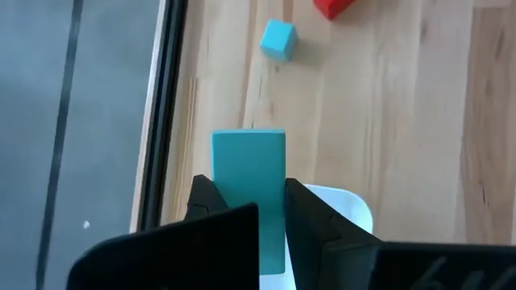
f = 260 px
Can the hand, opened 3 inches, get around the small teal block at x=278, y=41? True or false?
true
